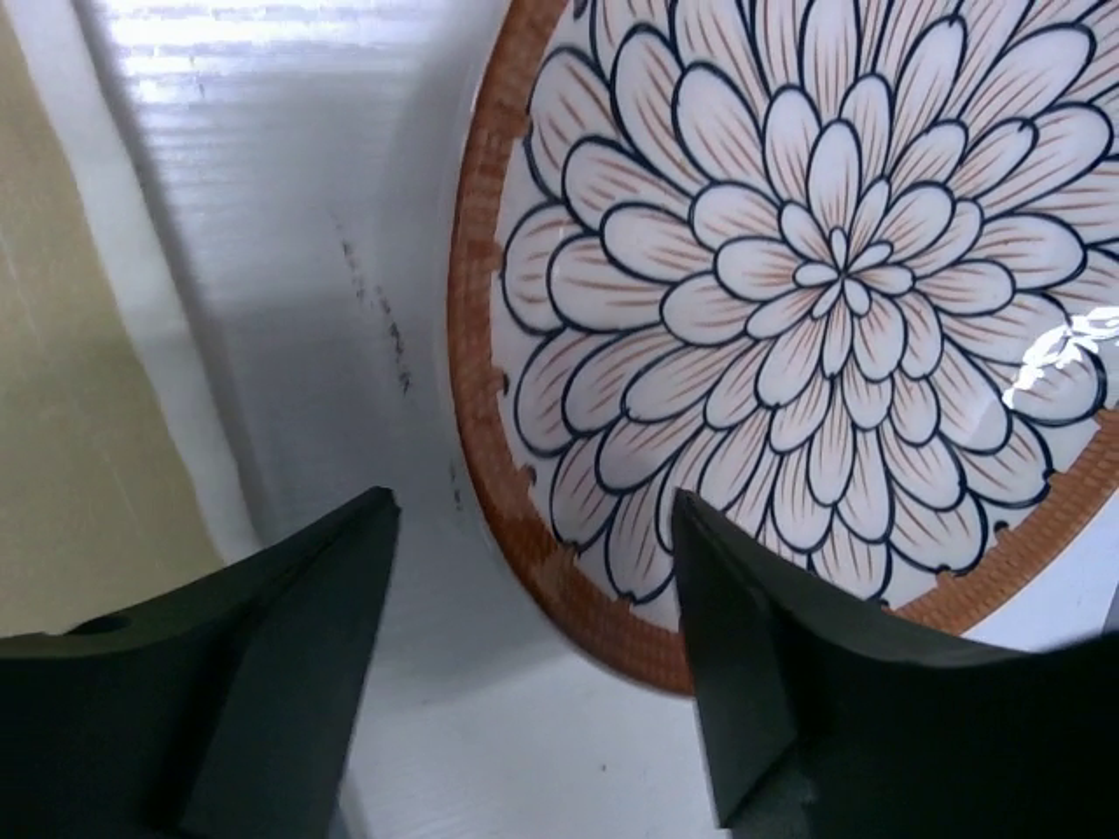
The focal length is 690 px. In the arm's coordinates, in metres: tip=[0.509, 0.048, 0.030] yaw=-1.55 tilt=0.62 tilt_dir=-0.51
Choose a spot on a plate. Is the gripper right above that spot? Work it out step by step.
Plate: pixel (787, 252)
Where the gripper would land: (519, 489)
Error right in the picture ~ 0.067 m
Error up in the picture ~ 0.051 m
Picture right, in the arm's axes = (cos(yaw), sin(yaw)) = (cos(-1.55), sin(-1.55)) = (0.021, -1.000)
Picture up, in the arm's axes = (-sin(yaw), cos(yaw)) = (1.000, 0.021)
Move = error right * picture right + error up * picture up = 0.067 * (0.021, -1.000) + 0.051 * (1.000, 0.021) = (0.052, -0.066) m
Goal = tip + move = (0.509, 0.048) + (0.052, -0.066) = (0.561, -0.018) m
Distance to move = sqrt(0.052**2 + (-0.066)**2) = 0.084 m
Lined up (within 0.02 m)? 0.084 >= 0.02, so no
